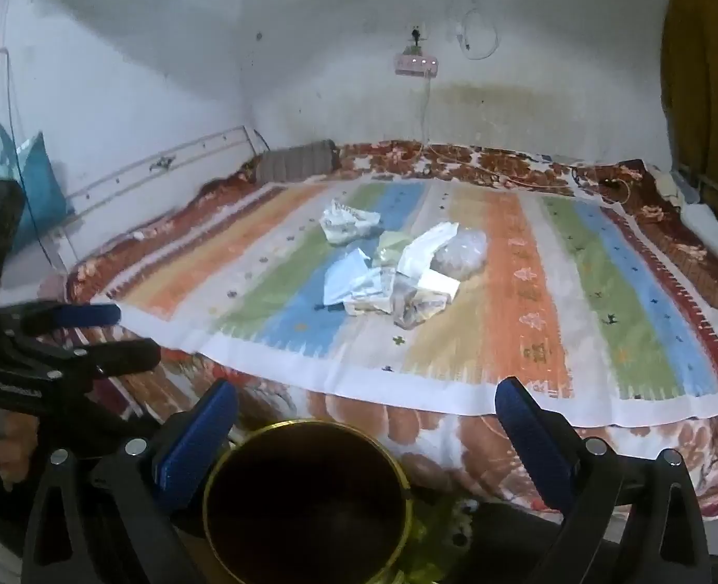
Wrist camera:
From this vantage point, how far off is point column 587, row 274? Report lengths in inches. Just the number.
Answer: 24.1
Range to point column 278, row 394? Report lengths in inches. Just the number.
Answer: 15.7
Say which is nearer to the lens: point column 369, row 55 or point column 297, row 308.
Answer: point column 297, row 308
